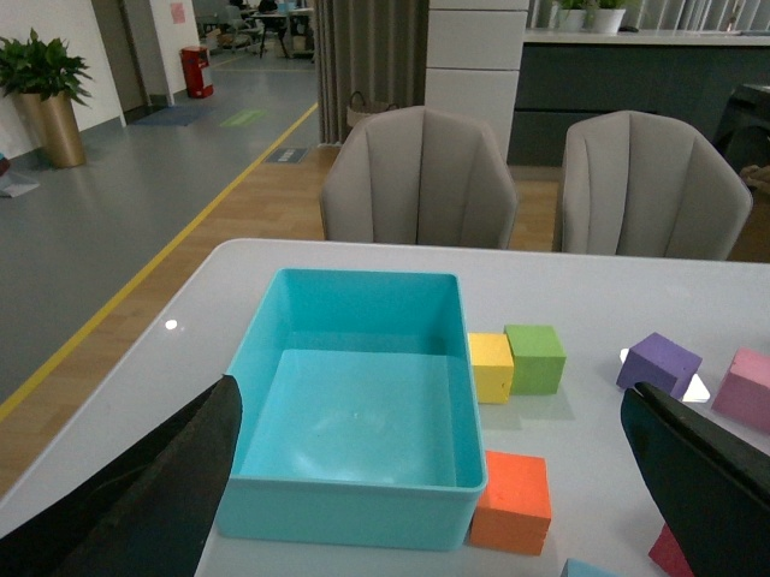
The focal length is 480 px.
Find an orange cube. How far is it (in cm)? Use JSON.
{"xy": [511, 517], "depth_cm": 39.3}
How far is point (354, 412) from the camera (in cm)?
55.8
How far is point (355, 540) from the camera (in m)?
0.417
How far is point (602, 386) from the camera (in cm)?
60.2
